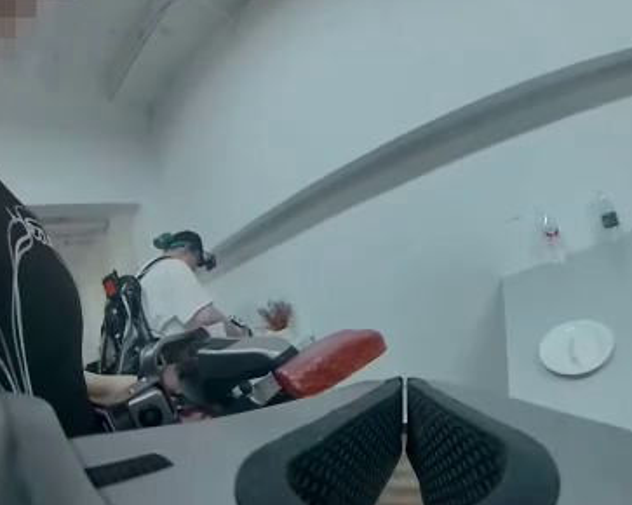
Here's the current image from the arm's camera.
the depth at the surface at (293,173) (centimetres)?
about 140.9 centimetres

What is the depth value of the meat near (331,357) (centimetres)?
about 15.0 centimetres

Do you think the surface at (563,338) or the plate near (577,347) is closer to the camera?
the plate near (577,347)

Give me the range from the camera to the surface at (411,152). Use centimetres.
about 115.5 centimetres

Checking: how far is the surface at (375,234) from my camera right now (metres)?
about 1.319 metres

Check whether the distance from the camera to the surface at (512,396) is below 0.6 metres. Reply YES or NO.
YES

